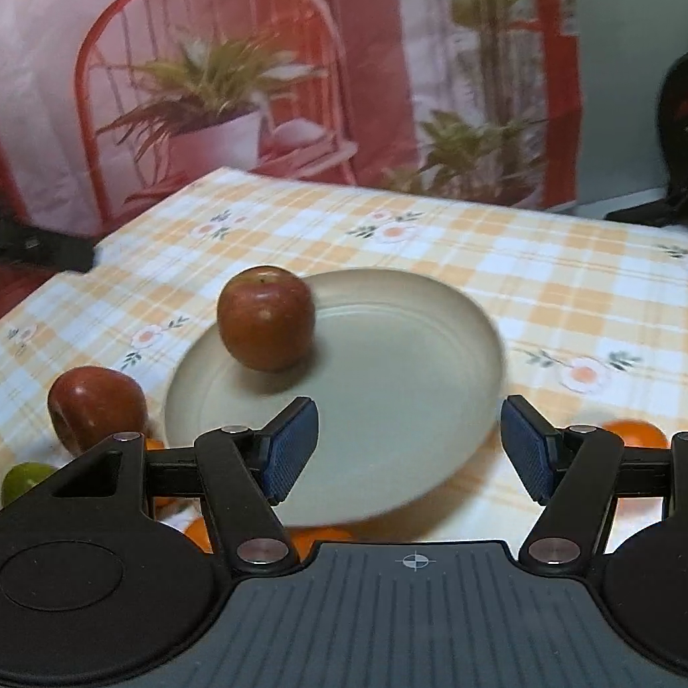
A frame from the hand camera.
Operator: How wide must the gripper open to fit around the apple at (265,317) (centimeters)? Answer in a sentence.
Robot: The true width of the apple at (265,317) is 5.9cm.
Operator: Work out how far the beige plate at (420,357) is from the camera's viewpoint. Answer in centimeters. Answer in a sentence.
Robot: Relative to the camera, the beige plate at (420,357) sits at a depth of 29.7cm.
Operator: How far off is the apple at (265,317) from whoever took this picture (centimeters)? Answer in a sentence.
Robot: The apple at (265,317) is at a depth of 27.0cm.
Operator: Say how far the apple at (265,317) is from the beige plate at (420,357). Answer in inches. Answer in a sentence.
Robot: The segment joining the apple at (265,317) and the beige plate at (420,357) has a length of 3.7in.
